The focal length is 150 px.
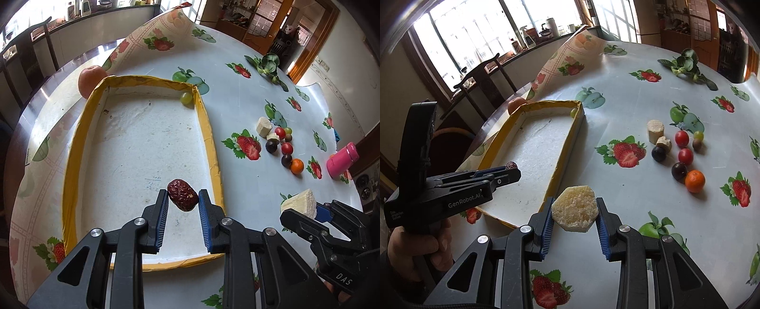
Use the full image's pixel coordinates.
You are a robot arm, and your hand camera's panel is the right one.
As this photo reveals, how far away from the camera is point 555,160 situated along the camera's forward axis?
0.936 feet

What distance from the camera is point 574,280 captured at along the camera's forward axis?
0.151m

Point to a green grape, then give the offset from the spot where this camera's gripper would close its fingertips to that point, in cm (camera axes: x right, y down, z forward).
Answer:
(698, 135), offset (23.9, -9.1, 7.3)

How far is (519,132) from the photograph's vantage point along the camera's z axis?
14.52 inches

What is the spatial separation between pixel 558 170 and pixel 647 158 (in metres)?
0.154

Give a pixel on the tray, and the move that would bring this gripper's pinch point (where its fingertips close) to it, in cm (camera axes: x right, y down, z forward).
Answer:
[560,164], offset (-2.2, -3.5, 10.8)

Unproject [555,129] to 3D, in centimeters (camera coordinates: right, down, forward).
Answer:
(-4.4, -7.9, 33.7)

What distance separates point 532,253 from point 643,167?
219mm

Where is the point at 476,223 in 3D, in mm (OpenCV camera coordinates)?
(-221, 137, 259)

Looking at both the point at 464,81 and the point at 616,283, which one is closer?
the point at 616,283

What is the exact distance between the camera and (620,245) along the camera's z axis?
6.8 centimetres

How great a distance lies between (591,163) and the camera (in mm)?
262

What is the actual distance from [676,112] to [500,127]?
22.72 inches

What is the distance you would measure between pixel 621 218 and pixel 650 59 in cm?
49.0

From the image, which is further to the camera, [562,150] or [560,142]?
[560,142]

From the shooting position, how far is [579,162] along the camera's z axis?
0.270m

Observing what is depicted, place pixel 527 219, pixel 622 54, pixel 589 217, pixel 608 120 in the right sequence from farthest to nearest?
1. pixel 622 54
2. pixel 608 120
3. pixel 527 219
4. pixel 589 217

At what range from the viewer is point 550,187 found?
0.695 feet

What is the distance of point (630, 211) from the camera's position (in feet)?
0.631
